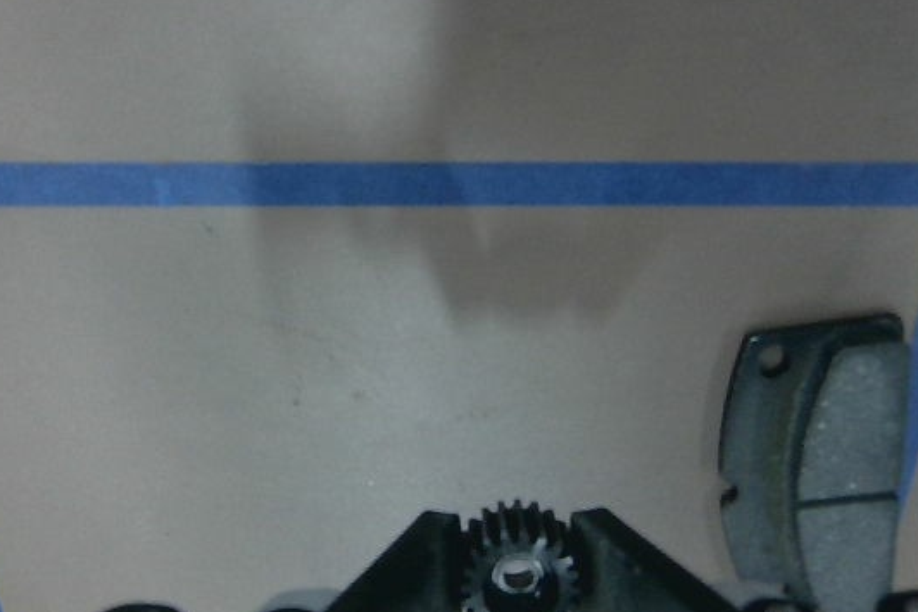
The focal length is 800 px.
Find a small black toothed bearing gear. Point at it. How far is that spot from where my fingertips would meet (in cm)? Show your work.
Where the fingertips would meet: at (511, 541), depth ≈ 16.0 cm
Small black toothed bearing gear: at (520, 574), depth ≈ 13.9 cm
Ahead = object depth - fingertip depth = 13.9 - 16.0 = -2.1 cm
Right of the fingertips ≈ 0.0 cm
Down from the fingertips ≈ -0.2 cm
Straight-line distance = √(ahead² + right² + down²) = √((-2.1)² + 0.0² + (-0.2)²) = 2.1 cm
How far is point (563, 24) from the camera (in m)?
0.156
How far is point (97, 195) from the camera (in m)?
0.172
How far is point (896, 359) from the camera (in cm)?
17.6
